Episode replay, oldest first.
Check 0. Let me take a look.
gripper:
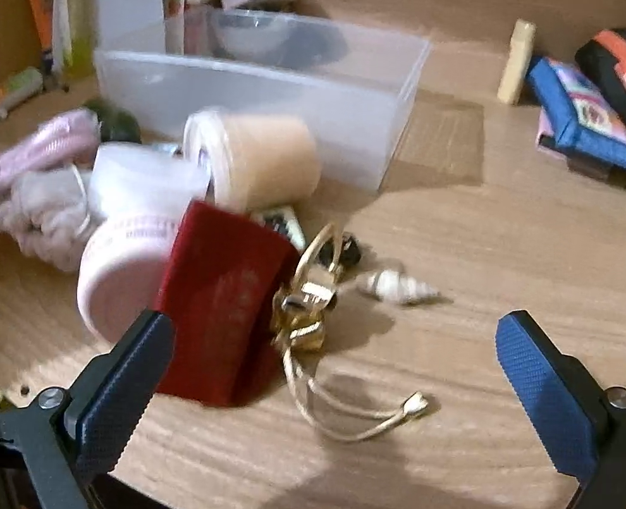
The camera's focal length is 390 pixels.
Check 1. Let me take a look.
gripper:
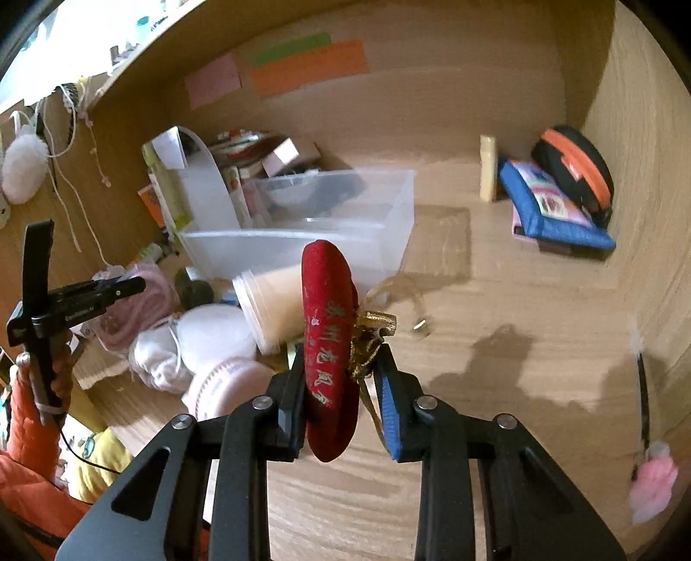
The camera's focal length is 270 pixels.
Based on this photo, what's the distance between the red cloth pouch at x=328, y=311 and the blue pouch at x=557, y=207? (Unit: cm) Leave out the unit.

27.5

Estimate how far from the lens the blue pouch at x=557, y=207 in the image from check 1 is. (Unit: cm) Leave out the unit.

20.3

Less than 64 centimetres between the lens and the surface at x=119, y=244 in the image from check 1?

Yes

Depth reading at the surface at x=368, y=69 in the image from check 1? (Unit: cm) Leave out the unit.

30.7

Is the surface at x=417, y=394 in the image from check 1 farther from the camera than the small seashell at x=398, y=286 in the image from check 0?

No

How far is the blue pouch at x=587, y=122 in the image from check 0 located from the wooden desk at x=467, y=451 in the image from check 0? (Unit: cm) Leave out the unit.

27.7

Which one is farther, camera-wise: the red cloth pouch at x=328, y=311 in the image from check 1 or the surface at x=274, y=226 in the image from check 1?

surface at x=274, y=226 in the image from check 1

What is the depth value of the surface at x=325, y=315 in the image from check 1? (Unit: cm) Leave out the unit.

8.7

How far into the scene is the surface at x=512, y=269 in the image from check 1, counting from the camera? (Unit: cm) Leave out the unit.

23.4

